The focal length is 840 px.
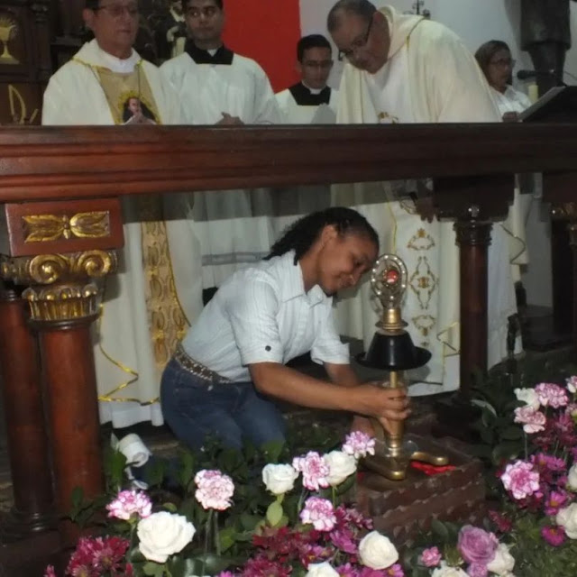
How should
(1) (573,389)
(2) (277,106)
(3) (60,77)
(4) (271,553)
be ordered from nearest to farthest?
1. (4) (271,553)
2. (1) (573,389)
3. (3) (60,77)
4. (2) (277,106)

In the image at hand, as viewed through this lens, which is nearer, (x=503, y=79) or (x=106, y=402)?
(x=106, y=402)

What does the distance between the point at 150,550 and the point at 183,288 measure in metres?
2.30

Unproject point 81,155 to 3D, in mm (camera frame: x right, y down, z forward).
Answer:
(-441, -284, 1795)

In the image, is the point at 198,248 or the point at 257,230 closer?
the point at 198,248

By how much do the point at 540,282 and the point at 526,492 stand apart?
4.81 m

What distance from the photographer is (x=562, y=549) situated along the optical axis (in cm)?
204

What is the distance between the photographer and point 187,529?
5.29 ft

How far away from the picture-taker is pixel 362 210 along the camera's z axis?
398 cm

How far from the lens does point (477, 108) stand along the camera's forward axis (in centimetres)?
360

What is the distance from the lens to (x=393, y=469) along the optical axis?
83.8 inches

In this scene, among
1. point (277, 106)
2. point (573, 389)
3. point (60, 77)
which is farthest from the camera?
point (277, 106)

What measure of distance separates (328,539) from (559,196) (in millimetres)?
1787

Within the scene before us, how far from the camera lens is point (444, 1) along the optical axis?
251 inches

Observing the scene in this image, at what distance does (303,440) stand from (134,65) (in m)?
2.16

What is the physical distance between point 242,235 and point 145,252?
1.43 metres

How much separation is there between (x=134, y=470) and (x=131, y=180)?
960 millimetres

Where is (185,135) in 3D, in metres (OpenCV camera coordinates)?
(-0.24, -0.35, 1.93)

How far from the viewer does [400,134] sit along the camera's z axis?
2328 mm

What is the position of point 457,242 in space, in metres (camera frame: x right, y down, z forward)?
(0.63, -0.17, 3.11)

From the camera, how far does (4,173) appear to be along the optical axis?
1721mm

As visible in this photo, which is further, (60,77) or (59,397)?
(60,77)

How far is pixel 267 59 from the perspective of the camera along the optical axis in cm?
662
